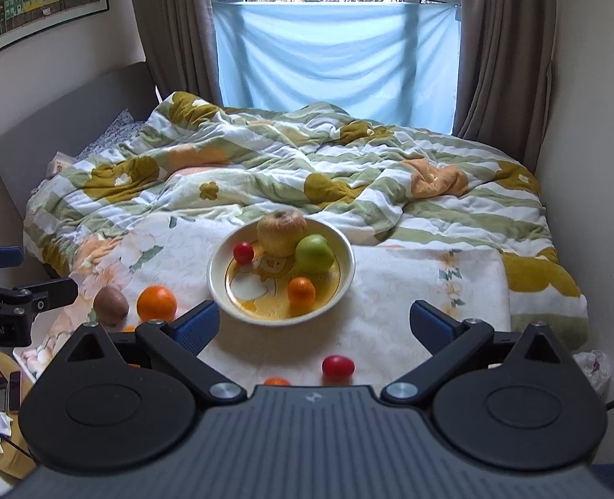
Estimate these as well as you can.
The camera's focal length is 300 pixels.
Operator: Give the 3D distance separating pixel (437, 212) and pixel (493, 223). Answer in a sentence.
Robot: Pixel (493, 223) lies at a distance from pixel (437, 212) of about 16.9 cm.
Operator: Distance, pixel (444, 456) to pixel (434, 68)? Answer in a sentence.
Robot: The direct distance between pixel (444, 456) and pixel (434, 68) works out to 154.5 cm.
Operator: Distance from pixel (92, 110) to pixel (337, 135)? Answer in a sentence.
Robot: Measured point to point, pixel (337, 135) and pixel (92, 110) are 119.5 cm apart.
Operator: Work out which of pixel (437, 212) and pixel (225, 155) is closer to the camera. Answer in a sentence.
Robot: Between pixel (225, 155) and pixel (437, 212), the nearer to the camera turns out to be pixel (437, 212).
